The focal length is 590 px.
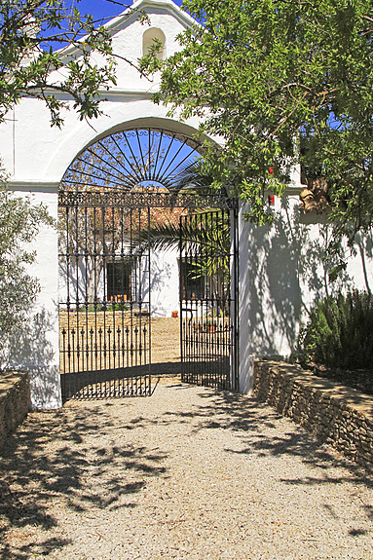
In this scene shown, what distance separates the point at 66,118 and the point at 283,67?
3.76m

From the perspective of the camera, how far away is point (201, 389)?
9.58 m

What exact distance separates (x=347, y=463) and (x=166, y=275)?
1776cm

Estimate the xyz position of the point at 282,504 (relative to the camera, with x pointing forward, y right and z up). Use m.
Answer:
(4.63, 0.76, -1.77)

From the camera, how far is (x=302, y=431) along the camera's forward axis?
672 cm

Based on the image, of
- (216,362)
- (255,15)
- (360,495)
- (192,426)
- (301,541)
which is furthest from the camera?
(216,362)

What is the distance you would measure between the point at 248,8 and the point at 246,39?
407mm

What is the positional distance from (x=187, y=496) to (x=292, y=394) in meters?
2.76

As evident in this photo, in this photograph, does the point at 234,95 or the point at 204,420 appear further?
the point at 204,420

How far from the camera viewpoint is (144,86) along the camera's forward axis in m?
8.42

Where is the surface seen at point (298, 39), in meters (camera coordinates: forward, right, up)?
(6.12, 1.10, 2.37)

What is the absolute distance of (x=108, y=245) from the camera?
20060mm

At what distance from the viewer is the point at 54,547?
380 centimetres

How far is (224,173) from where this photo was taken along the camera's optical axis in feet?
18.5

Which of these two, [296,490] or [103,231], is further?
[103,231]

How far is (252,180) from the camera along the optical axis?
5.17 meters

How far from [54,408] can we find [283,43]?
5258 millimetres

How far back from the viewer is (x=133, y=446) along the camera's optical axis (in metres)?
6.23

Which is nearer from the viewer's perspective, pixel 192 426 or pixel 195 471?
pixel 195 471

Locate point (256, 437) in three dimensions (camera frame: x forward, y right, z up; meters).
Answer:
(6.53, 0.78, -1.75)

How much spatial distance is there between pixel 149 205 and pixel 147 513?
17.2ft

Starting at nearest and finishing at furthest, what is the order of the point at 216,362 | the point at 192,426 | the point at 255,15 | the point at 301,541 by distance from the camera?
1. the point at 301,541
2. the point at 255,15
3. the point at 192,426
4. the point at 216,362

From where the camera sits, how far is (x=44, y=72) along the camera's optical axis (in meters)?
3.42
